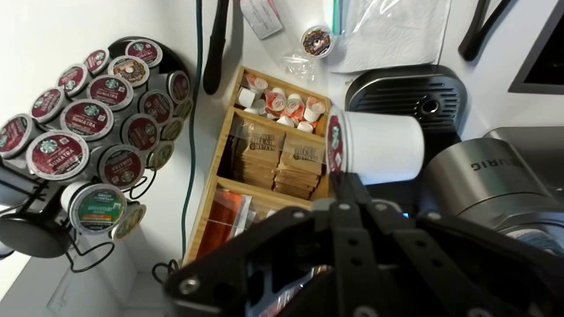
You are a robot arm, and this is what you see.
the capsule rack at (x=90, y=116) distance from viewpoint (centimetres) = 35.5
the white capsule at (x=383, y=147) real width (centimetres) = 5.5
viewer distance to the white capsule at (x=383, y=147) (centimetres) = 17.0
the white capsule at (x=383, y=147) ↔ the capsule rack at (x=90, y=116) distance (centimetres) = 32.6
